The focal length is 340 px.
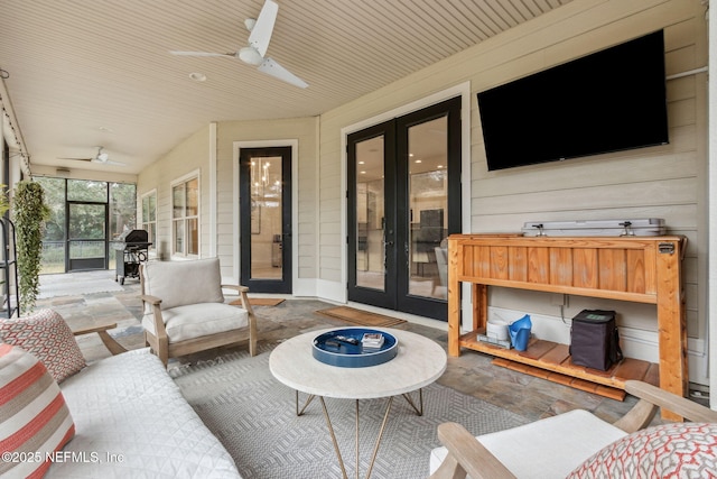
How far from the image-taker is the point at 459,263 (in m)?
2.96

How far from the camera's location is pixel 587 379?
230 centimetres

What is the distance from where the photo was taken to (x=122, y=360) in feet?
6.00

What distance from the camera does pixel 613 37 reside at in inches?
105

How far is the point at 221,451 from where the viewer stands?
1160 millimetres

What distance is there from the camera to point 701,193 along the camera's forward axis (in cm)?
228

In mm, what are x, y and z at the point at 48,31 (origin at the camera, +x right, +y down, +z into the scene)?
(-2960, -1980, 3246)

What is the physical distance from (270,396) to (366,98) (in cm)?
401

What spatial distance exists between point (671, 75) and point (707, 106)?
1.06 ft

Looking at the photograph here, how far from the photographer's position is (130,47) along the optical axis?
354 centimetres

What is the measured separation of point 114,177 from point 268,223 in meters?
7.70

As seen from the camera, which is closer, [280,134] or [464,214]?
[464,214]

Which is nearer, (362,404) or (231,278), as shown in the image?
(362,404)

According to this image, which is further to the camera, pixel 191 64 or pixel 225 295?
pixel 225 295

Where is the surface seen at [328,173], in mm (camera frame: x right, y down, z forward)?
(-470, -1046, 5375)

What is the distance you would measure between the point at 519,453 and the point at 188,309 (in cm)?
269

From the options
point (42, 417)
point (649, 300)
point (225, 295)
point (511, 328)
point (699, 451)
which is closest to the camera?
point (699, 451)

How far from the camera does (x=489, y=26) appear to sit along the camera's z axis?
10.5 feet

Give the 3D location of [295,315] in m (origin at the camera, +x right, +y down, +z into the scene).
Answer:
(-0.83, 1.00, 4.46)

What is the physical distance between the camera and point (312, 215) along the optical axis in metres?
5.62

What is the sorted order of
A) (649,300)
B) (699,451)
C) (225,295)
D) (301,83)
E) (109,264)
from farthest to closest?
(109,264), (225,295), (301,83), (649,300), (699,451)

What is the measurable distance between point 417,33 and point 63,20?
3.26m

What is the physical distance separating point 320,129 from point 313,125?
0.17 metres
